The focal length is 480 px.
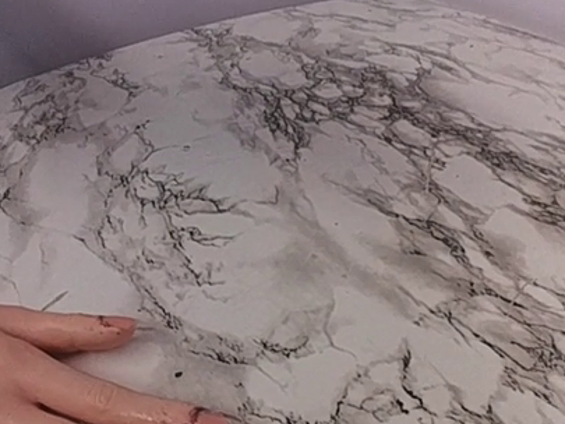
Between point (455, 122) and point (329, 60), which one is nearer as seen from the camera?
point (455, 122)

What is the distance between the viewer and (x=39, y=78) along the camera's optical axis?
504 mm

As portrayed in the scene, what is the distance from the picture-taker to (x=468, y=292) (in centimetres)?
20.2

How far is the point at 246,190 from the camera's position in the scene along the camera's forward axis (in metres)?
0.278

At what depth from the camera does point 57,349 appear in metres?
0.178

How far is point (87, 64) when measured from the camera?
517 millimetres

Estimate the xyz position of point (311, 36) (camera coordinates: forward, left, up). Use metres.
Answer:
(0.511, -0.032, 0.195)

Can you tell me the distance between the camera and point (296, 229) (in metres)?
0.246

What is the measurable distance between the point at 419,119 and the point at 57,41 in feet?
1.595

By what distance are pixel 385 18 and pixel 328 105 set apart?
0.922ft

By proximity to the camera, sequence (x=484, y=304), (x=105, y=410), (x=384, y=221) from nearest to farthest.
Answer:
1. (x=105, y=410)
2. (x=484, y=304)
3. (x=384, y=221)

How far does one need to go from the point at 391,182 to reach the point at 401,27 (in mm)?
339

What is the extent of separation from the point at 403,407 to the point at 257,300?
8.0 cm

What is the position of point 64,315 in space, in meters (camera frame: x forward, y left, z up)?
(0.181, 0.090, -0.042)

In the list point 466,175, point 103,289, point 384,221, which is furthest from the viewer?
point 466,175

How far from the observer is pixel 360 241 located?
235 mm

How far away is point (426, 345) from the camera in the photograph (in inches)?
7.15

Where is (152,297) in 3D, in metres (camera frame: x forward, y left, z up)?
(0.214, 0.060, -0.039)

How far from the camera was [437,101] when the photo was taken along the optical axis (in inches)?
14.29

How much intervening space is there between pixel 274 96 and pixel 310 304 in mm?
224

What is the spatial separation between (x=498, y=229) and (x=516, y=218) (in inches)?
0.66

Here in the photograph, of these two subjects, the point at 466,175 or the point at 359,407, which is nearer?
the point at 359,407

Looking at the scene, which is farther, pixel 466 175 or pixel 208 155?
pixel 208 155
